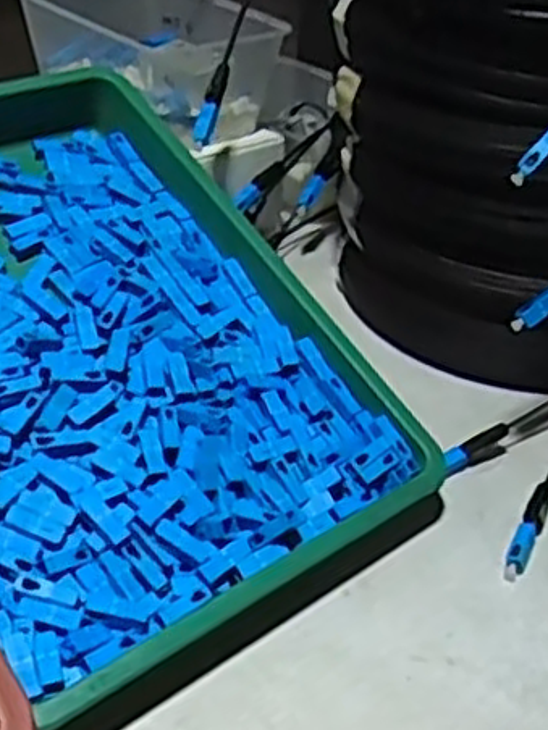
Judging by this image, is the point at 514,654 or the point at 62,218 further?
the point at 62,218

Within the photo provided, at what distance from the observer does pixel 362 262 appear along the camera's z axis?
639mm

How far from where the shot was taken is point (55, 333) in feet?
1.644

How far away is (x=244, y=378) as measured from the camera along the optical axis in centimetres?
50.7

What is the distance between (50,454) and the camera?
0.462 metres

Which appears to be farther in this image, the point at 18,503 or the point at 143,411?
the point at 143,411

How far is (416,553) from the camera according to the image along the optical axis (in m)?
0.492

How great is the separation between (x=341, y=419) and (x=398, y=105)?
180 millimetres

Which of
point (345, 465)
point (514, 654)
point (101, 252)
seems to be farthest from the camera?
point (101, 252)

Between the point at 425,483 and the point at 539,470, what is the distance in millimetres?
77

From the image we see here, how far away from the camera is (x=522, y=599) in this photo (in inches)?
18.24

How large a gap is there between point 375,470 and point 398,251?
169 millimetres

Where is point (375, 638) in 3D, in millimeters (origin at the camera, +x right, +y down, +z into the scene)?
(44, 118, 444)

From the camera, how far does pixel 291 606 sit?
0.453 m

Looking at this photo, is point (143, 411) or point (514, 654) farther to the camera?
point (143, 411)

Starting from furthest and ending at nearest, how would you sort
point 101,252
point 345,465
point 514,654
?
1. point 101,252
2. point 345,465
3. point 514,654

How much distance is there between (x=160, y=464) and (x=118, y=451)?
0.065 ft

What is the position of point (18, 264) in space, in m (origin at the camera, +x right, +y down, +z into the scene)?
(-0.130, -0.052, 0.529)

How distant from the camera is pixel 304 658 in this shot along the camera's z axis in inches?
17.13

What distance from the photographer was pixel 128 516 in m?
0.446

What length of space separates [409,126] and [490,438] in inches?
6.98

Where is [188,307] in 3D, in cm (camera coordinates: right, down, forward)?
(-4.4, -3.0, 53.4)

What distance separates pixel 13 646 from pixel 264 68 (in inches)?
17.03
